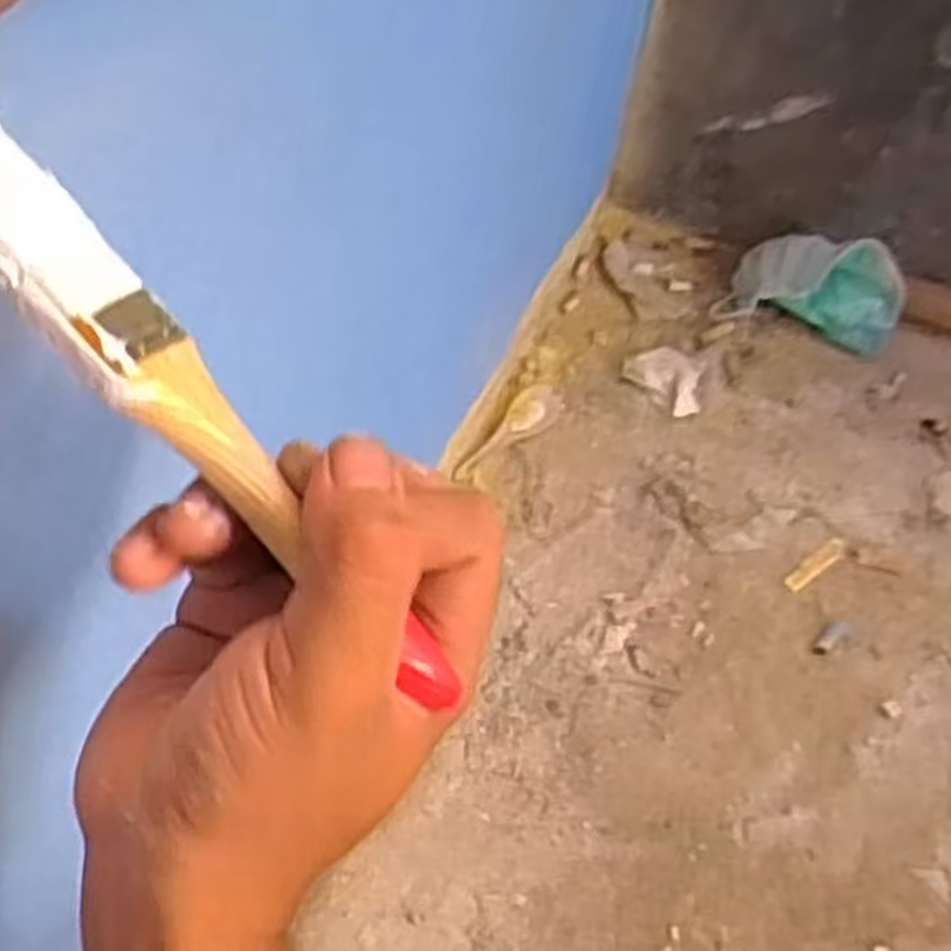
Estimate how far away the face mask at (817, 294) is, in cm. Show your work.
Edges: (729, 294), (906, 294)
Physical span ≈ 14.7 cm
Span in the image = 906 - 729 = 177 px
Focal length ≈ 1100 px
Depth = focal length · physical span / span in the image = 1100 · 14.7 / 177 = 91.4 cm
